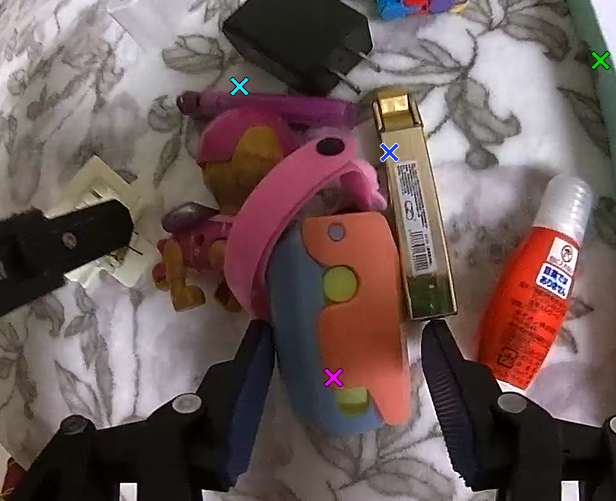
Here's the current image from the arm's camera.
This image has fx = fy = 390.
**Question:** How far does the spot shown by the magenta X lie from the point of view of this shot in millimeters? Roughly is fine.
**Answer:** Estimated at 111 millimeters.

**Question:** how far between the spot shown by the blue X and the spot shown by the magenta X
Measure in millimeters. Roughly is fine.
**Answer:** Roughly 74 millimeters in a straight line.

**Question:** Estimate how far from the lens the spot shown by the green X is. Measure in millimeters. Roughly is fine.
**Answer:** Approximately 104 millimeters.

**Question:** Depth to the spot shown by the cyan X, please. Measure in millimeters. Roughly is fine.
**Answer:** The camera is 171 millimeters from the spot shown by the cyan X.

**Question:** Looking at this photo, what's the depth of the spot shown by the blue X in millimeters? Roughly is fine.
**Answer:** That's 126 millimeters.

